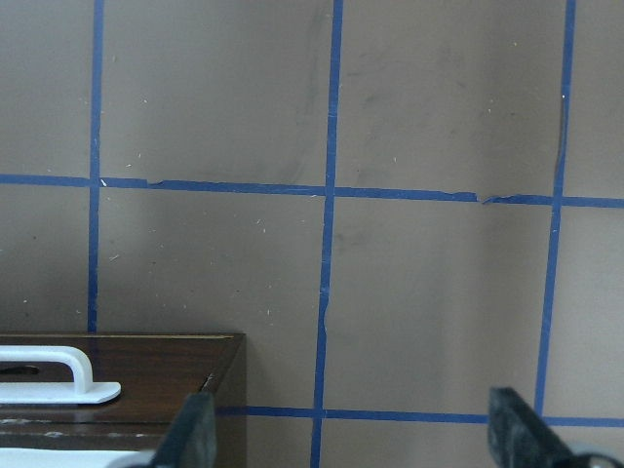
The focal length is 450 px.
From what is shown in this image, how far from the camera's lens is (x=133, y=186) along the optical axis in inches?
18.52

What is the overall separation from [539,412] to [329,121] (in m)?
0.388

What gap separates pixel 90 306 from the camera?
480mm

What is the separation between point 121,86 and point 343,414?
417 millimetres

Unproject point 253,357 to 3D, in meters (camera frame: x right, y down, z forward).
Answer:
(-0.063, 0.131, 0.486)

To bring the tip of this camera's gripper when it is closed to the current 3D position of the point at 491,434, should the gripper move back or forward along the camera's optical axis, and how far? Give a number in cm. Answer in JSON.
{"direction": "back", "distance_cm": 1.8}

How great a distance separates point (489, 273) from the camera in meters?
0.480

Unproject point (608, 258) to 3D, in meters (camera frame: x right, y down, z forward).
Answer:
(0.314, 0.025, 0.479)

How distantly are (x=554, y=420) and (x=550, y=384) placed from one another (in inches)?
1.63

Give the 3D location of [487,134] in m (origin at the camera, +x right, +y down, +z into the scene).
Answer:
(0.181, -0.105, 0.468)

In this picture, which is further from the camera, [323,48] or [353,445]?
[353,445]

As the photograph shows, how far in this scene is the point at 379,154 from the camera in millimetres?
469

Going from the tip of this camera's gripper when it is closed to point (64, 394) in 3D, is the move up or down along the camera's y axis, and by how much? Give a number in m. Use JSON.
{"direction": "down", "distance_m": 0.052}

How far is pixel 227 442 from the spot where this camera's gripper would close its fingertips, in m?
0.268

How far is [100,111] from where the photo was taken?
46.4 cm

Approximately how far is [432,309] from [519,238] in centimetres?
11.8

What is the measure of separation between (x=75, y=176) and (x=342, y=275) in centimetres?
29.7

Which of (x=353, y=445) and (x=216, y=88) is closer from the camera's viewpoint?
(x=216, y=88)

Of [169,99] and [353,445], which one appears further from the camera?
[353,445]

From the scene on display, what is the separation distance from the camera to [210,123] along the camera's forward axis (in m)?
0.466

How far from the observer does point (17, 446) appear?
26.8cm

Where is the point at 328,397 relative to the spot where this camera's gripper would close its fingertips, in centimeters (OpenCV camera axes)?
(0.4, 11.7, 32.9)

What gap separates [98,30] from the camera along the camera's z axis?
45.8 centimetres

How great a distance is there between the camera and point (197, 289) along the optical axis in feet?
1.572

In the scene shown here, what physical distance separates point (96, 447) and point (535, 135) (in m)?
0.473
